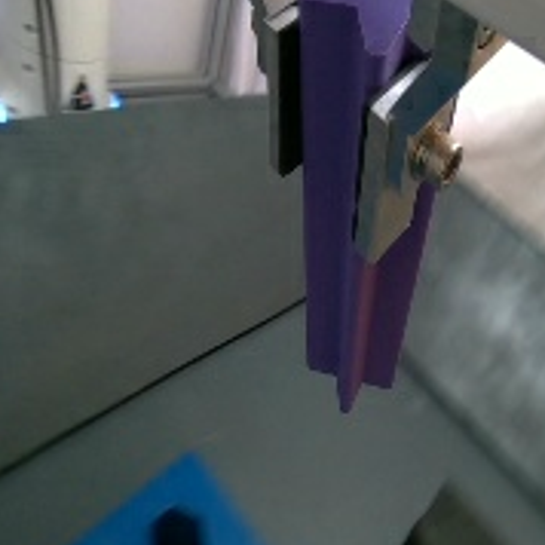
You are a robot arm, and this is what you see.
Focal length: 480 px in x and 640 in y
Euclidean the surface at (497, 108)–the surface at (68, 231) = 22.8 in.
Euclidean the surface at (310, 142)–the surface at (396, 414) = 18.2 in.
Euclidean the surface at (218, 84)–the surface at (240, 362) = 27.0 in.
